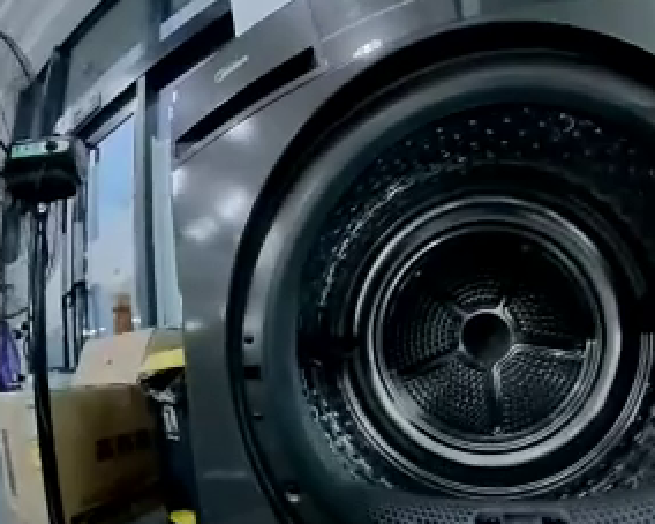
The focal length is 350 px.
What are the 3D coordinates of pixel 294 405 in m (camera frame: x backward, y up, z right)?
(-0.276, -0.120, -0.025)

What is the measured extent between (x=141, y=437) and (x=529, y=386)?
3.813 feet

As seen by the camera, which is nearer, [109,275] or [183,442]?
[183,442]

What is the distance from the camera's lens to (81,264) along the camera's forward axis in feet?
7.352

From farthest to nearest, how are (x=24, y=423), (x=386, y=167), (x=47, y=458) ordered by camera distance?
(x=24, y=423)
(x=47, y=458)
(x=386, y=167)

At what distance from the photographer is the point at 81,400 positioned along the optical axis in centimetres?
82.1

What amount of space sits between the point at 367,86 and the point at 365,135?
0.041m

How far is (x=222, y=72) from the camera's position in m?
0.377

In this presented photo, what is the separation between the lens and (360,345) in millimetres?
674

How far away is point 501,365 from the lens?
0.624 m

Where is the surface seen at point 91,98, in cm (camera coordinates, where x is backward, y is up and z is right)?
(-259.3, 155.6, -191.9)

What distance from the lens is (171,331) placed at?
1.286 m

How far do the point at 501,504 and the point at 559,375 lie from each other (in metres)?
0.445

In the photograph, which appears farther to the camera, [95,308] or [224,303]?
[95,308]

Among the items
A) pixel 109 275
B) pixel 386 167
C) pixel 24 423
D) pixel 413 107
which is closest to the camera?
pixel 413 107

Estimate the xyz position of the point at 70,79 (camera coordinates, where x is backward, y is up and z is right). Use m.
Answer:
(-3.251, 2.276, -2.702)

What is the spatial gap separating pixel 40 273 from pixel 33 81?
518.3 cm

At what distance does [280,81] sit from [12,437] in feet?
4.269

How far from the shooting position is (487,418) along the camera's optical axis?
60.2 cm

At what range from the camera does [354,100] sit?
0.297 m

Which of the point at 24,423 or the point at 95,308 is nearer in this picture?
the point at 24,423

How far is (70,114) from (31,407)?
3.106 metres

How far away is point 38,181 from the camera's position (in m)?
0.691
